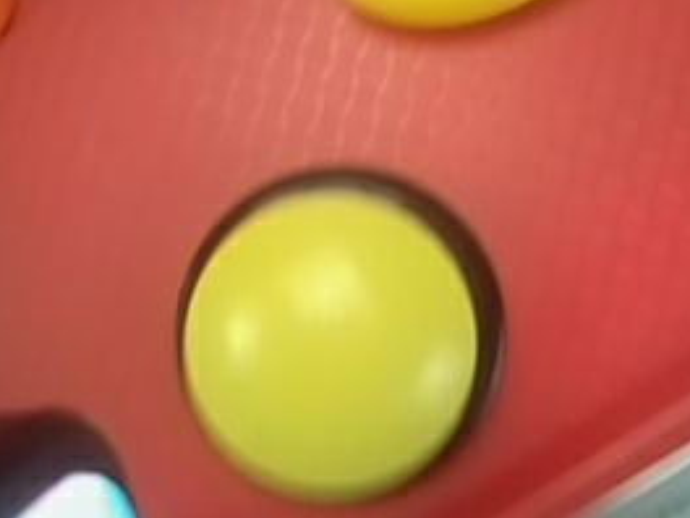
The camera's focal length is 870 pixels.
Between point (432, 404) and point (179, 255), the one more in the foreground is point (432, 404).
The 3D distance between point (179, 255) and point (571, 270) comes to 11 centimetres.
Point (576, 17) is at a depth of 23 centimetres.
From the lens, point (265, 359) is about 21 centimetres away.
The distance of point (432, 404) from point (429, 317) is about 2 centimetres.
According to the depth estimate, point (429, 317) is 21 centimetres from the camera.
